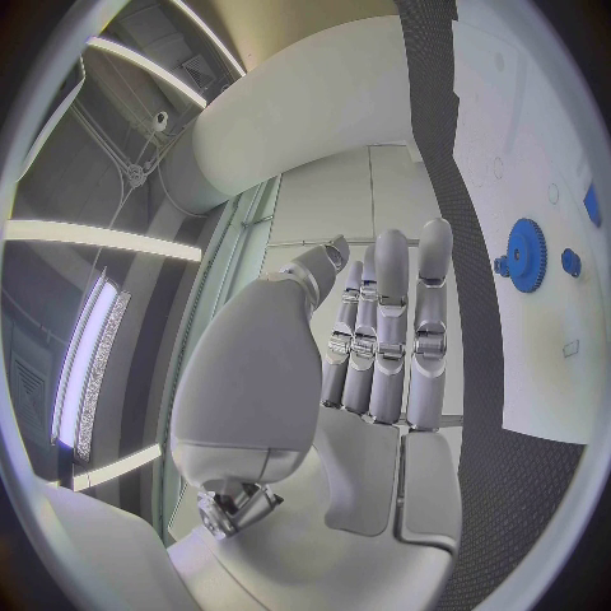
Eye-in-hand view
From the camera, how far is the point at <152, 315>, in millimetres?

1257

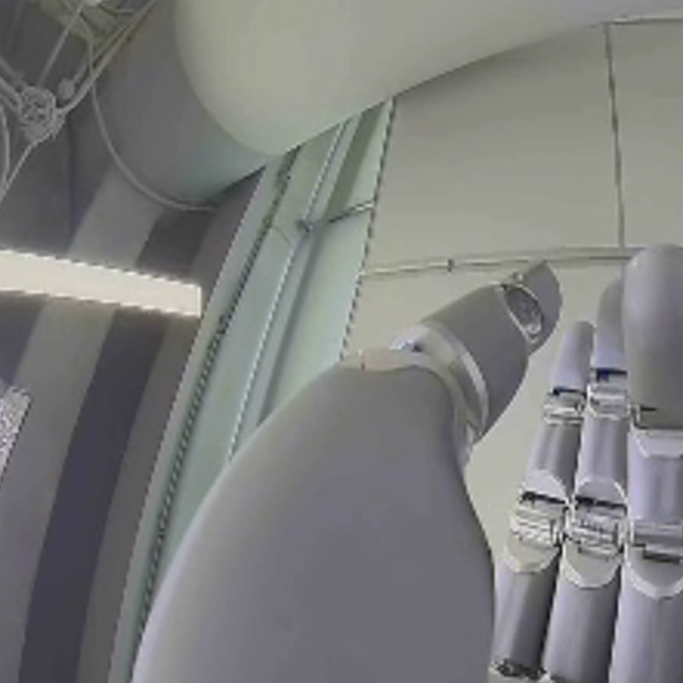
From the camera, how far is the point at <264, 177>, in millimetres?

1795

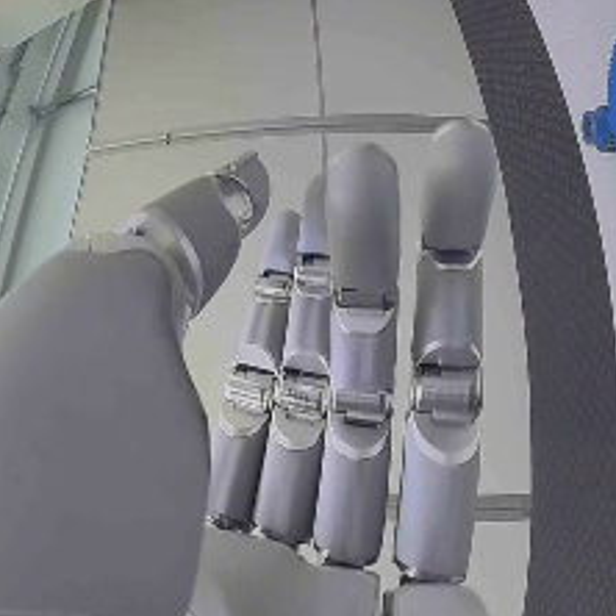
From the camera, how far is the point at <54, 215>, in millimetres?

1275

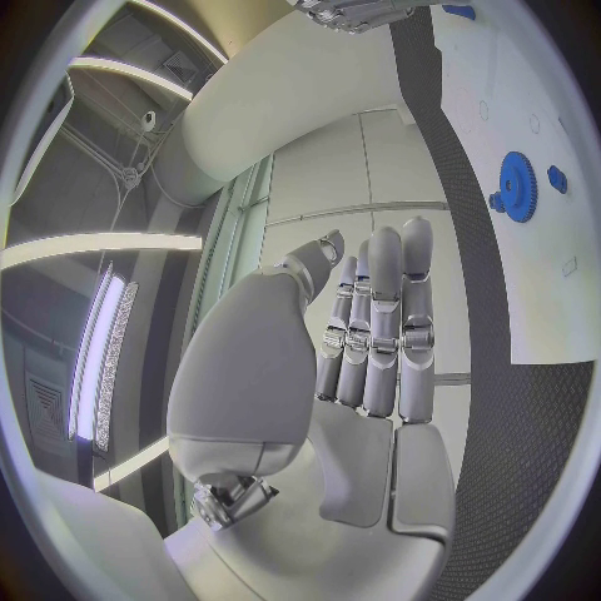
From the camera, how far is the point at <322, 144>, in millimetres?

1173

